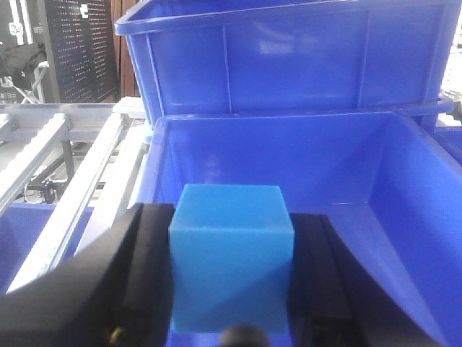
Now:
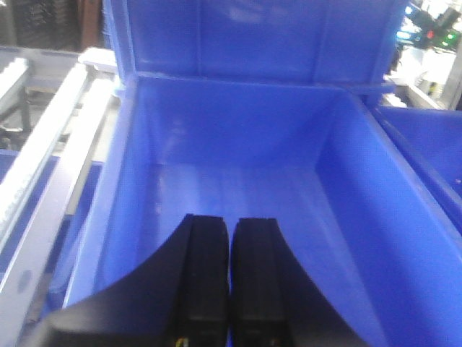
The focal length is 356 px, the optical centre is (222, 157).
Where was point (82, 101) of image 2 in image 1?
[118, 148]
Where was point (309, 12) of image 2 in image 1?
[345, 34]
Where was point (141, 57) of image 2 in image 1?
[170, 101]
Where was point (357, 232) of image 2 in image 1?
[433, 279]
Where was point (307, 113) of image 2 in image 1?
[354, 142]
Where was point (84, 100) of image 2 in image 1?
[119, 147]
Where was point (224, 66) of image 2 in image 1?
[257, 100]
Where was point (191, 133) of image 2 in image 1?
[227, 174]
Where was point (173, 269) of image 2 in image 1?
on the gripper
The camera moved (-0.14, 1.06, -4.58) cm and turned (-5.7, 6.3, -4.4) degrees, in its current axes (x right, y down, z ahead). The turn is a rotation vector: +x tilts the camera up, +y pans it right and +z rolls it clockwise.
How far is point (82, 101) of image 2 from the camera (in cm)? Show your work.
Same point in image 1: (118, 148)
Lens distortion: small
Corrected for the turn = (118, 148) rotated by (5.7, -6.3, 4.4) degrees = (75, 101)
Shift in x = 75 − 82 = -7 px, too small to triangulate
Depth by eye ≈ 87.7 cm
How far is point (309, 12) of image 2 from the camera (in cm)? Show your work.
Same point in image 1: (345, 34)
Lens distortion: small
Corrected for the turn = (345, 34) rotated by (5.7, -6.3, 4.4) degrees = (317, 6)
Shift in x = 317 − 309 = 8 px, too small to triangulate
Depth by eye ≈ 52.2 cm
